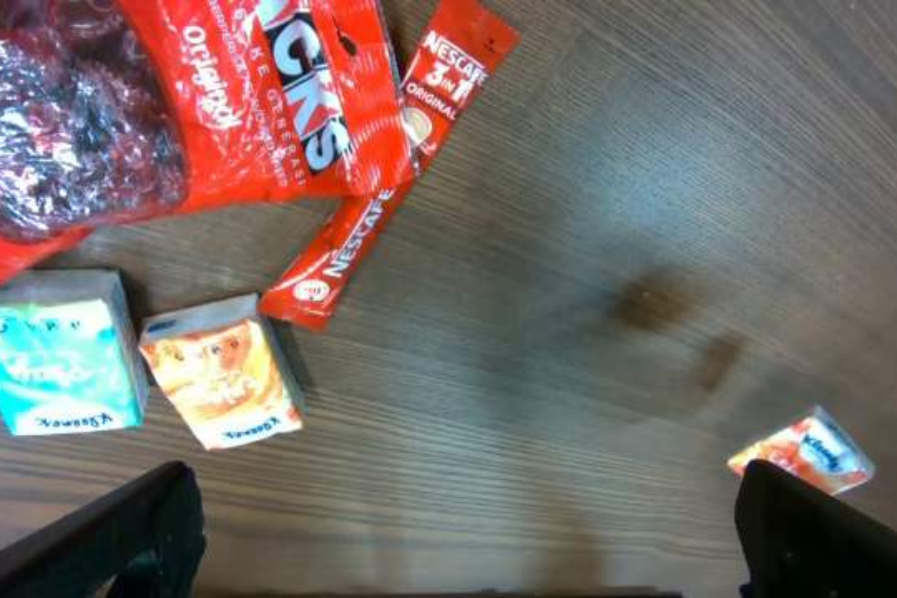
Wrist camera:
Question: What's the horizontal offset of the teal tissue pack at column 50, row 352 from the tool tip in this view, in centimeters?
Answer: Left: 16.5 centimeters.

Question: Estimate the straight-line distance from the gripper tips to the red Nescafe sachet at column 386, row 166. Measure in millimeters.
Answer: 148 millimeters.

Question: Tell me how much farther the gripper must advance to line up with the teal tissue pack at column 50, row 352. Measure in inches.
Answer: 4.3 inches.

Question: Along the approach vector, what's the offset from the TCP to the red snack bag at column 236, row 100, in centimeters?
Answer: 10.4 centimeters.

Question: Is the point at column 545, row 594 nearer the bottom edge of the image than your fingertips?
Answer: Yes.

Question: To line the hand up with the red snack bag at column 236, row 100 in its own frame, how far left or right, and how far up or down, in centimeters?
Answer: Left: 7.1 centimeters, up: 5.5 centimeters.

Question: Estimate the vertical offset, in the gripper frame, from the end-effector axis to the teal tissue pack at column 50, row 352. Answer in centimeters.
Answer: Down: 3.9 centimeters.

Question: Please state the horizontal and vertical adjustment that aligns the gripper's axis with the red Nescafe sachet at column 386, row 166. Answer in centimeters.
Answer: Left: 3.2 centimeters, up: 2.6 centimeters.

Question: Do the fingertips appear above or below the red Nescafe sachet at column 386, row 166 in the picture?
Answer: Below.

